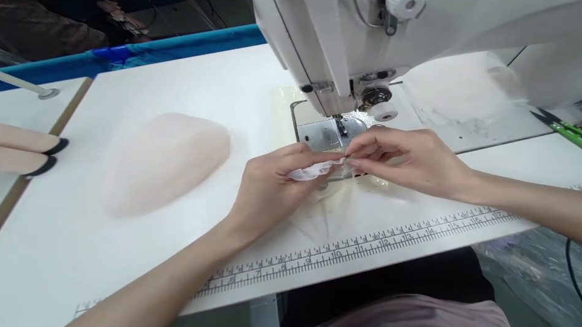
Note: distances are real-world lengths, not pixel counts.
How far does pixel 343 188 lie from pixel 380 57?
18.6 cm

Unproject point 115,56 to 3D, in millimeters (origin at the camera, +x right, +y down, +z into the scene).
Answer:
(-400, -342, 570)

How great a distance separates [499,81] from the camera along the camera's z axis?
7.81 inches

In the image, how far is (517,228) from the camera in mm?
159

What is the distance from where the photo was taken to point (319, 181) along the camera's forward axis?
7.72 inches

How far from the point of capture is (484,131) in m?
0.20

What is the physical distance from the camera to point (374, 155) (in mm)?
195

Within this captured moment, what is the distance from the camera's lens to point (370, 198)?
8.78 inches

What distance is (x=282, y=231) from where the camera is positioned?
24.9cm

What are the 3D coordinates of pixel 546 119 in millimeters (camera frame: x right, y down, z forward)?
(343, -74, 173)

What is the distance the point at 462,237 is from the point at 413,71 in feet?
1.02

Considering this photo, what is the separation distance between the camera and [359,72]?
0.12 meters

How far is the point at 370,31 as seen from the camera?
86mm

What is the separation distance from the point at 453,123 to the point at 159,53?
0.72 m

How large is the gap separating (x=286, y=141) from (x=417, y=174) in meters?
0.19

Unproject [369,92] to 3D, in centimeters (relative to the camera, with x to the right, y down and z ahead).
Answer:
(5.8, -7.3, 13.6)

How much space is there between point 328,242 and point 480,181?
171mm
